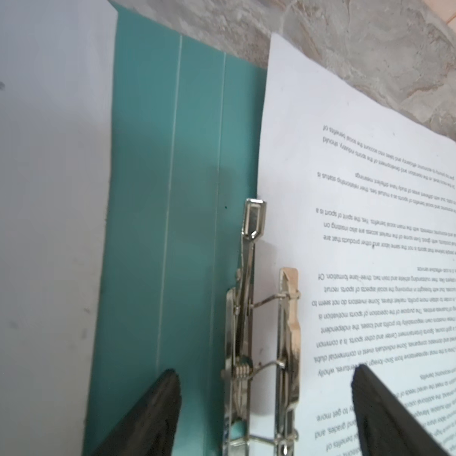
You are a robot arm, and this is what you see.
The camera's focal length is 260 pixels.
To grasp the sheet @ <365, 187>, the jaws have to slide right.
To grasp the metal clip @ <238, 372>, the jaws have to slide left.
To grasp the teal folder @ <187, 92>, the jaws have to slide left.
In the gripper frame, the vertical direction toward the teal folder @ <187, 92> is up.
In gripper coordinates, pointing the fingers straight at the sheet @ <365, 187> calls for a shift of 7 centimetres right and 4 centimetres up.
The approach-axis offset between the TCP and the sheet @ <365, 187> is 10 centimetres.
